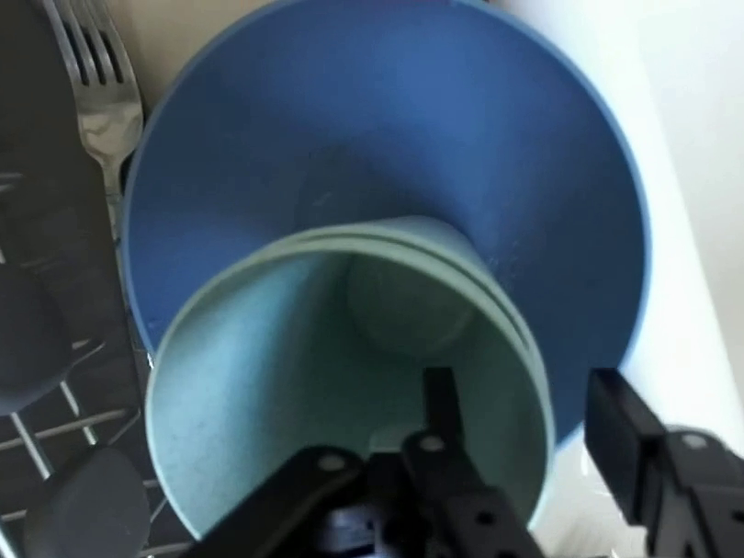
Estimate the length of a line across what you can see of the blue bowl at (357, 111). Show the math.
Physical size ≈ 16.0 cm
Edge pixels: (144, 137), (647, 248)
Apparent size = √((647 - 144)² + (248 - 137)²) = 515 px
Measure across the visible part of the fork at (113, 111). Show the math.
Physical size ≈ 2.5 cm
Edge pixels: (78, 121), (140, 104)
Apparent size = √((140 - 78)² + (121 - 104)²) = 64 px
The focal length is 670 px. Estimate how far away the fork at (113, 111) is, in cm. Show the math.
Depth = focal length · physical size / apparent size = 670 · 2.5 / 64 = 26.2 cm
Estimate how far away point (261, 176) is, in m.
0.252
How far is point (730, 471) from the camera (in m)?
0.118
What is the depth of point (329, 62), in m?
0.220
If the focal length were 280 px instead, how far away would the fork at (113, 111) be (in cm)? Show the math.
Depth = focal length · physical size / apparent size = 280 · 2.5 / 64 = 10.9 cm
